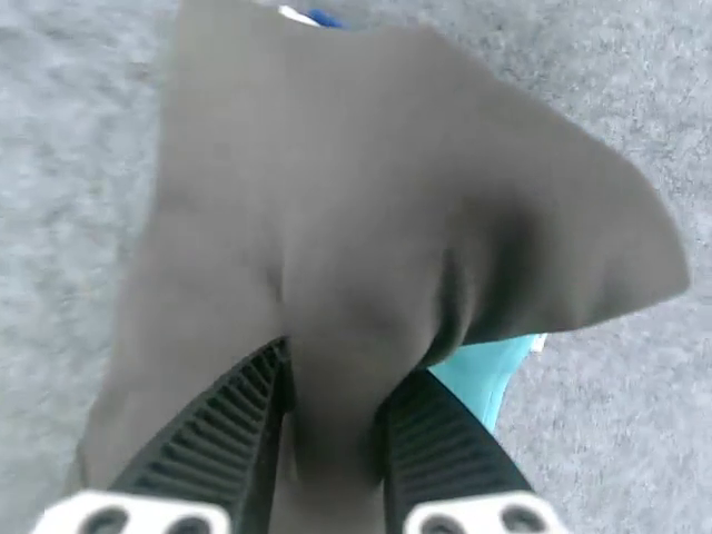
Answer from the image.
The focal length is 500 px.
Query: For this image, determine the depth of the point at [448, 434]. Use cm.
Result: approximately 9.5 cm
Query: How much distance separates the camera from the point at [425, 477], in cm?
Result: approximately 8.5 cm
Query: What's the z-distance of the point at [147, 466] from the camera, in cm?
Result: approximately 8.3 cm
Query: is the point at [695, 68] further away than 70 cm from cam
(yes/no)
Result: no
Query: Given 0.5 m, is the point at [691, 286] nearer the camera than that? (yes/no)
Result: yes
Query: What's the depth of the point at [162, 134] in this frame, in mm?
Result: approximately 204 mm
